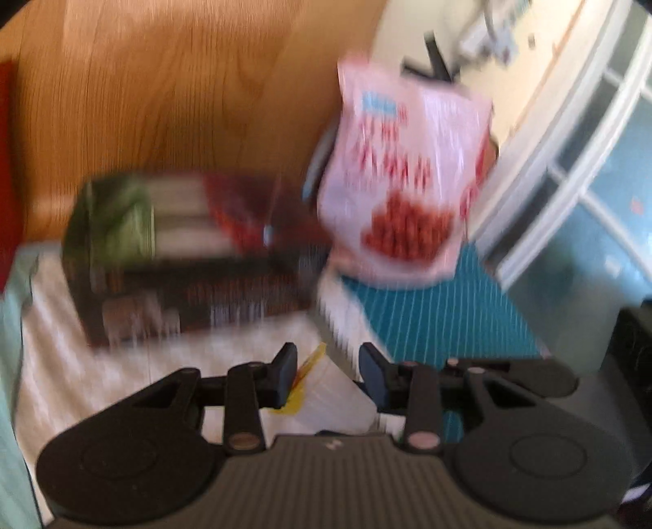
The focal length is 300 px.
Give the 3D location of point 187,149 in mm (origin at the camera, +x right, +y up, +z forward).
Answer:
(-152, 134, 268)

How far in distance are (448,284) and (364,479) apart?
0.382m

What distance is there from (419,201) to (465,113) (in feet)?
0.378

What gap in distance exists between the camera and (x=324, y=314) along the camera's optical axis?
0.288 metres

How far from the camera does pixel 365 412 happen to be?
0.225 metres

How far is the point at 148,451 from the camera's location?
0.048 m

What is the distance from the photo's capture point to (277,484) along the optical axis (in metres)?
0.045

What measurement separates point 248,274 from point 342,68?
8.50 inches

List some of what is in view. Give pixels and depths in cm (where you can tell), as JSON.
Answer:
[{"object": "pink-white snack bag", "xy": [407, 183], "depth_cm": 28.8}, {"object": "wooden panel", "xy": [162, 81], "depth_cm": 19.7}, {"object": "white cloth", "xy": [122, 366], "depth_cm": 17.2}, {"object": "dark snack box", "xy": [183, 252]}, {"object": "teal ribbed mat", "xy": [440, 318], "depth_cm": 34.4}]

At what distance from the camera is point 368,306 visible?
0.313 m

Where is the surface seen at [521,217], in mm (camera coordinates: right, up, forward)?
(393, 129, 543)

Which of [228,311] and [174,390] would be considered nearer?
[174,390]

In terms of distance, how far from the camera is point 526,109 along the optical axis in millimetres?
449

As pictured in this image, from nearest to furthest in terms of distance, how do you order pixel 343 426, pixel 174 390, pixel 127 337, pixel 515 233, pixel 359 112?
pixel 174 390 < pixel 127 337 < pixel 343 426 < pixel 359 112 < pixel 515 233

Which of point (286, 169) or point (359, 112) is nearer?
point (359, 112)

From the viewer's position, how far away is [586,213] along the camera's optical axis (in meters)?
0.405

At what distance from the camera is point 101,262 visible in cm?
13.6

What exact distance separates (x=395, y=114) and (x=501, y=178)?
40.2 cm
